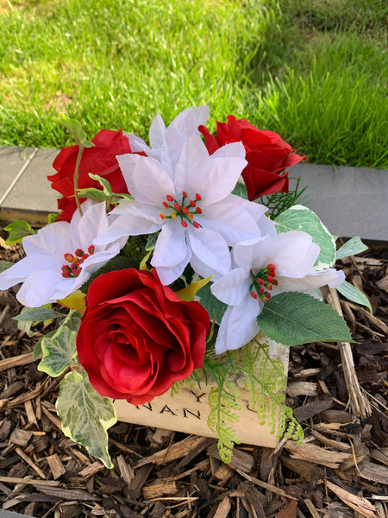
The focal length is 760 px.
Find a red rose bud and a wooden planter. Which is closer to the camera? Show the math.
Red rose bud: pixel (139, 336), depth ~ 57.8 cm
Wooden planter: pixel (197, 411), depth ~ 78.2 cm
Comparison: 57.8 < 78.2
Closer: red rose bud
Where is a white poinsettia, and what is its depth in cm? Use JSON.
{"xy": [187, 208], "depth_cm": 62.5}
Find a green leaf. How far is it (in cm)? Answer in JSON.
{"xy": [301, 320], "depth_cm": 61.1}
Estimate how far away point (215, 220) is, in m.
0.629
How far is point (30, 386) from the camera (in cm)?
93.0
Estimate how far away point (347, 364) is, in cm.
91.1
